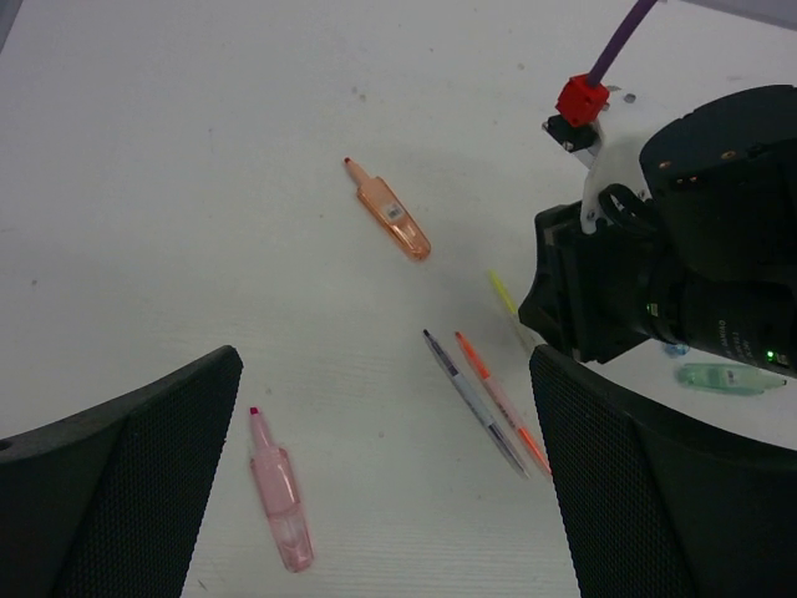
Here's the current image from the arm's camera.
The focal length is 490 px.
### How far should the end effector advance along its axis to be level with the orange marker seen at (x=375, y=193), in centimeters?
27.1

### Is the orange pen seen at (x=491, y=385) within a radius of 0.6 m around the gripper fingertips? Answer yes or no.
yes

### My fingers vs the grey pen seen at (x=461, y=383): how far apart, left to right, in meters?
right: 0.054

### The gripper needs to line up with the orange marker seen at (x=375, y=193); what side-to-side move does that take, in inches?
left: 0.7

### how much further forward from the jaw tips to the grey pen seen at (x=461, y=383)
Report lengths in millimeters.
134

